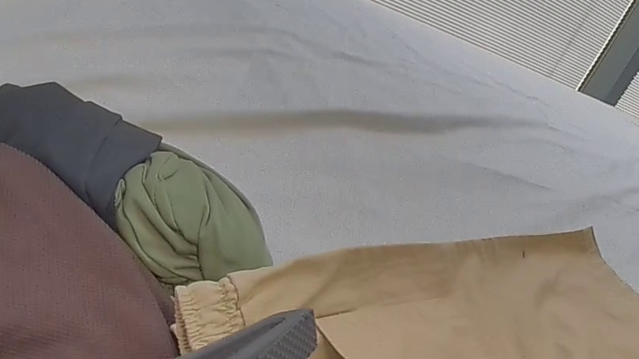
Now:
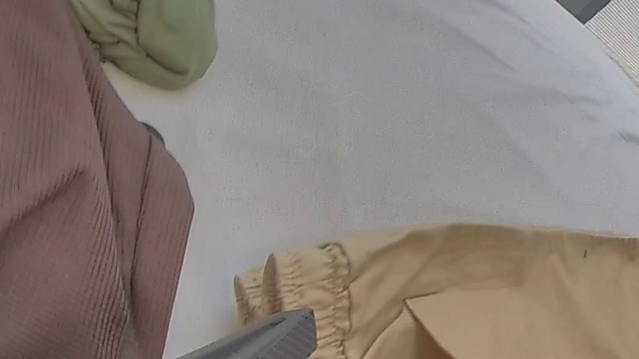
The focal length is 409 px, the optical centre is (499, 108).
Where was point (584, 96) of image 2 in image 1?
[631, 183]
